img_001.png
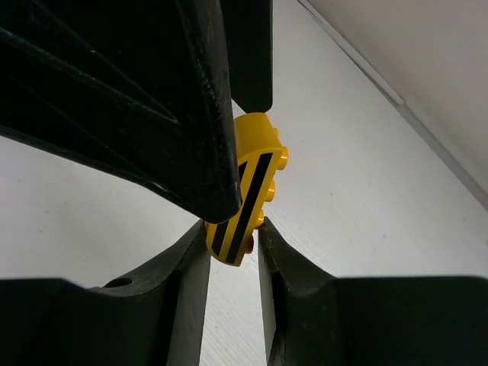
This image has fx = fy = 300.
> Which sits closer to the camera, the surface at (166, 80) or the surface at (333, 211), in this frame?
The surface at (166, 80).
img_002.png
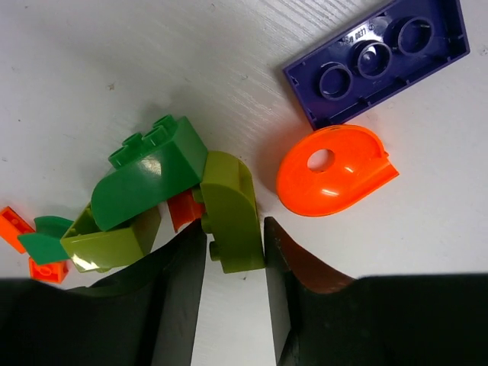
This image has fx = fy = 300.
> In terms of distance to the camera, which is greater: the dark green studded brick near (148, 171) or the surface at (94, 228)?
The surface at (94, 228).
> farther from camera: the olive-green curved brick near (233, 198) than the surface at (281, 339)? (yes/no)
Yes.
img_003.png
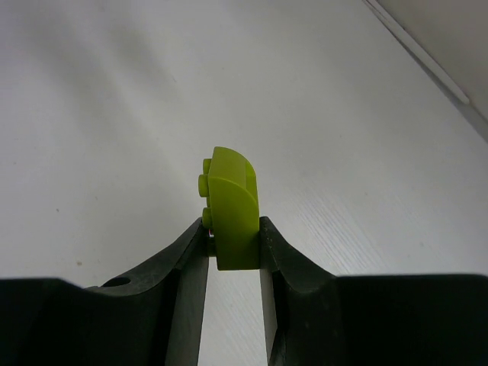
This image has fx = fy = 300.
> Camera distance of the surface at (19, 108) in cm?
38 centimeters.
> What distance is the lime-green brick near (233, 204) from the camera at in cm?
12 centimeters.
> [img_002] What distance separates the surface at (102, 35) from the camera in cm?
11 centimeters.
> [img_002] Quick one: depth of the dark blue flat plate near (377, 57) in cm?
11 centimeters.
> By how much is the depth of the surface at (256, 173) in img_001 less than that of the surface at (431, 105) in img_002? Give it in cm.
2 centimeters.
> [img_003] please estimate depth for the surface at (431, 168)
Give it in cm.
36 centimeters.
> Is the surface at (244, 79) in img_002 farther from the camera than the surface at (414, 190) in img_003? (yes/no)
No.
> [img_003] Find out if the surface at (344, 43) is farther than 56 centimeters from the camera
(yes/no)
No.
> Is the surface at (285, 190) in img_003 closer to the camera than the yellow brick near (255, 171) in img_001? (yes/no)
No.
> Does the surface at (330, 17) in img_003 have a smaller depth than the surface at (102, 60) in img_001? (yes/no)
No.
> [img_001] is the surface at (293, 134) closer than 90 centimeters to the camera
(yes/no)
Yes.
